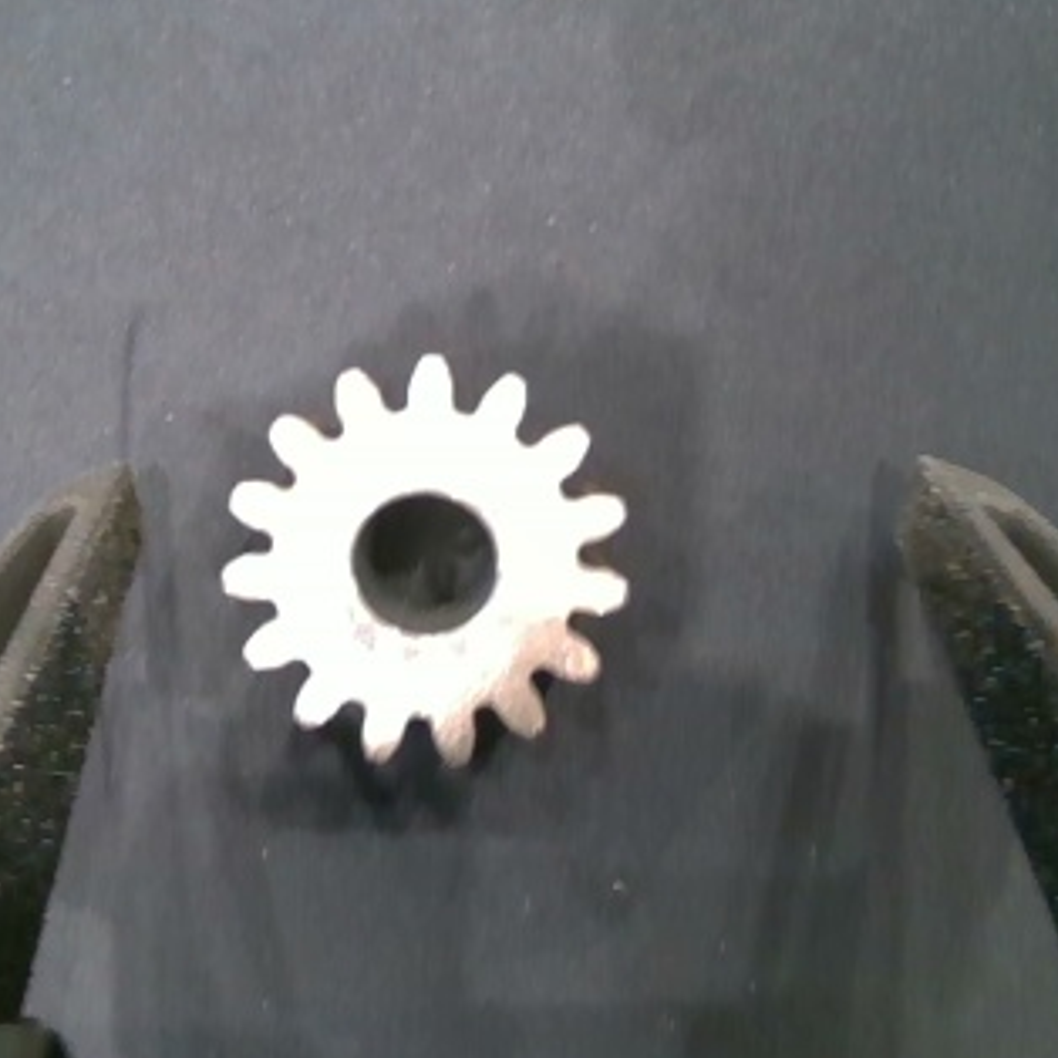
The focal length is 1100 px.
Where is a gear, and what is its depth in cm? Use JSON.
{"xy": [422, 577], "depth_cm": 13.5}
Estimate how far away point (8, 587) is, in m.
0.102
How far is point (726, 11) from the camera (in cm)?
12.9
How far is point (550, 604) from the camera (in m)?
0.118
